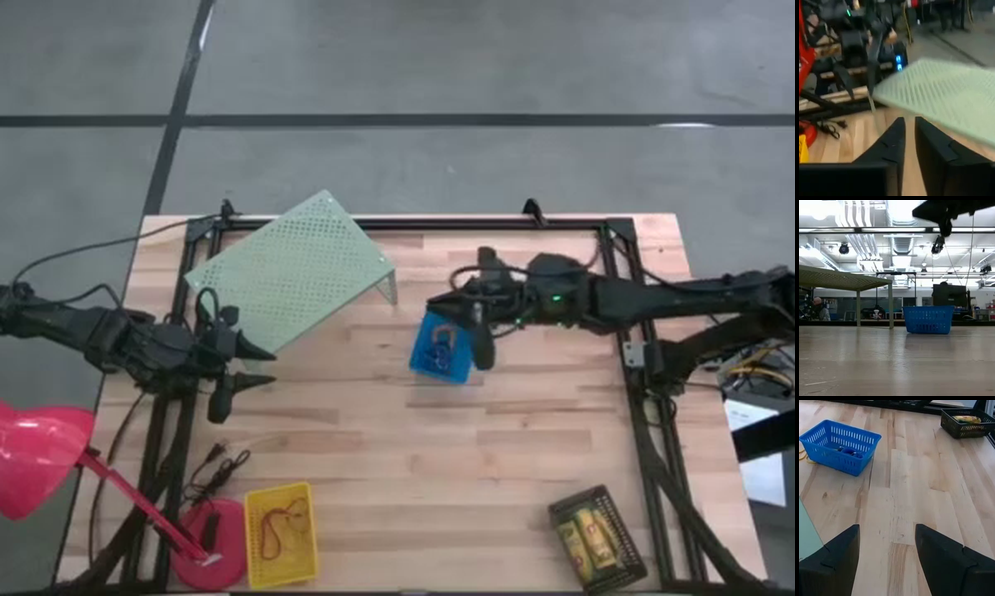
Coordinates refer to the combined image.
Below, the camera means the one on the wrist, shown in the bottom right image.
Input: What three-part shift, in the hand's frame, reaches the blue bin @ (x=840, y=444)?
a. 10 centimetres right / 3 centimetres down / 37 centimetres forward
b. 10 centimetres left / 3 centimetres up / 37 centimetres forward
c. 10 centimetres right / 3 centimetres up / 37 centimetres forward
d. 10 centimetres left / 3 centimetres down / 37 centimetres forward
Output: b. 10 centimetres left / 3 centimetres up / 37 centimetres forward
